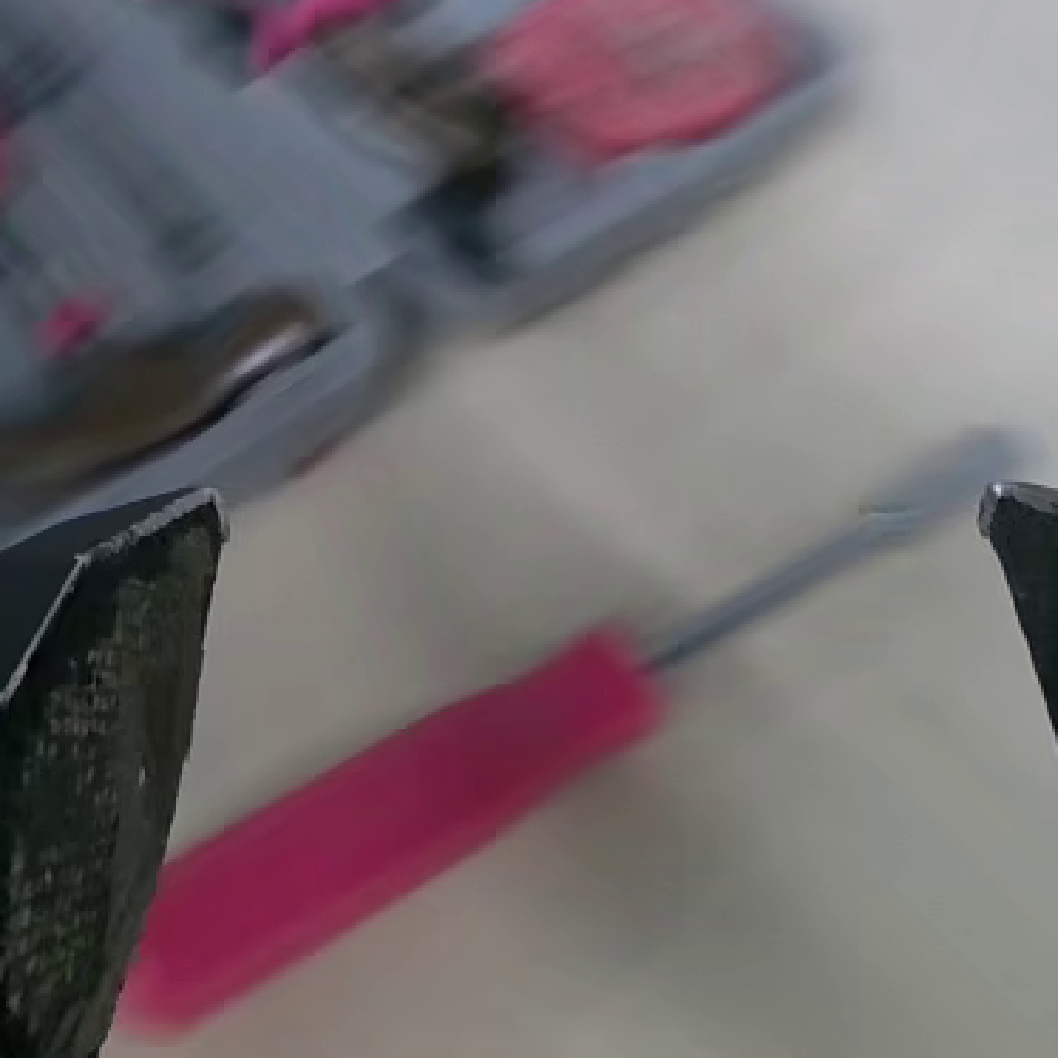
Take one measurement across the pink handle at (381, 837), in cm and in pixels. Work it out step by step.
Real size ≈ 2.1 cm
Opposite edges: (338, 766), (413, 890)
Apparent size = √((413 − 338)² + (890 − 766)²) = 145 px
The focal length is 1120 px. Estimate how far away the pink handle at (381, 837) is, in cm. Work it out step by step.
Depth = focal length × real size ÷ apparent size = 1120 × 2.1 ÷ 145 = 16.2 cm
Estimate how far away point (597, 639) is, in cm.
18.1
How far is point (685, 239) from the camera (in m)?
0.240
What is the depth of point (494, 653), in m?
0.188
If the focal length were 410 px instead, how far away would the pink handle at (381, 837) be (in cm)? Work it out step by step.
Depth = focal length × real size ÷ apparent size = 410 × 2.1 ÷ 145 = 5.9 cm
